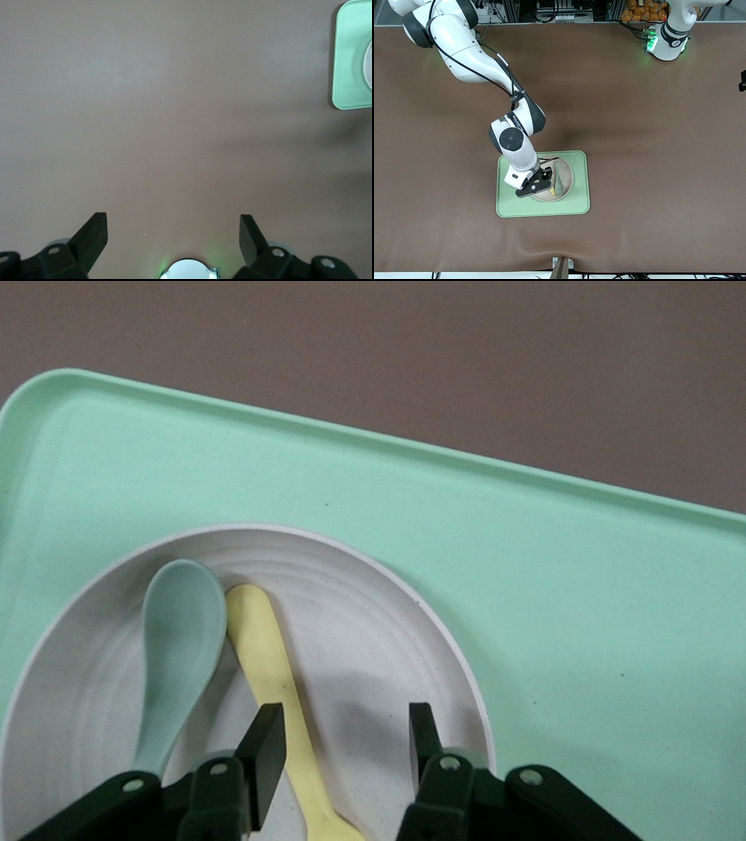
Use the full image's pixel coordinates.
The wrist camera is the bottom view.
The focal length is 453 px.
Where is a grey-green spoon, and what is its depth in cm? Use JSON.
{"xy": [174, 654], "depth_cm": 19.3}
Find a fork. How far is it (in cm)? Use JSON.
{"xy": [274, 683], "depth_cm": 19.3}
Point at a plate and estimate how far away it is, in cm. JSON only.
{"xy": [385, 666], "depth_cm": 20.0}
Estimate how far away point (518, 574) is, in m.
0.201
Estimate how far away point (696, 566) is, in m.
0.196
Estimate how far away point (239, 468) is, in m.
0.214
